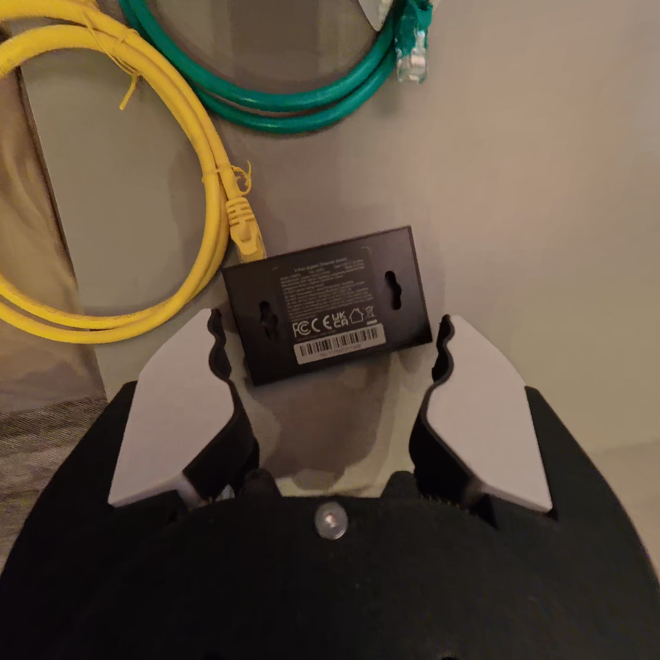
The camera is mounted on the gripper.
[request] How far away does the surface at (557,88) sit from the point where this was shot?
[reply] About 140mm
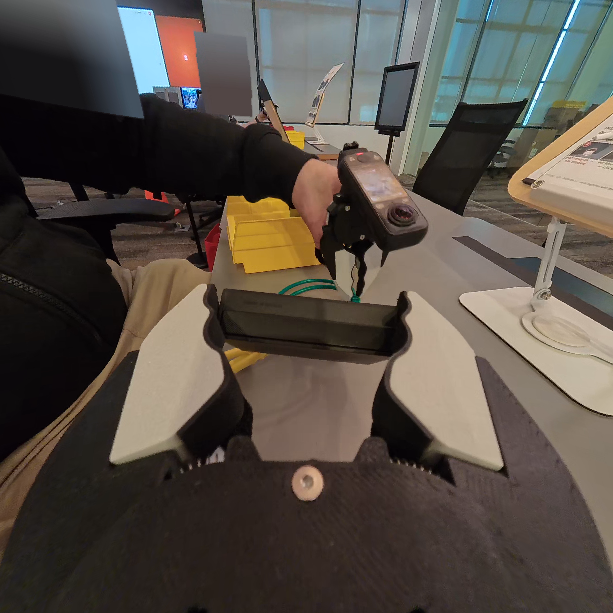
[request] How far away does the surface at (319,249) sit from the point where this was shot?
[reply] About 333mm
